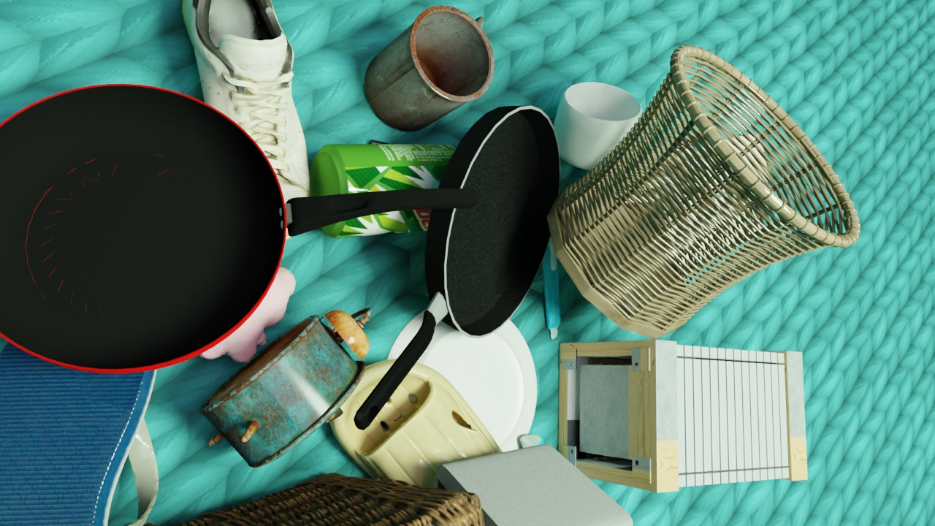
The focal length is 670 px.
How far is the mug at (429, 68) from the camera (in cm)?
65.7
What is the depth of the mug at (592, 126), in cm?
77.4
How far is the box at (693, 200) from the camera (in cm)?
82.0
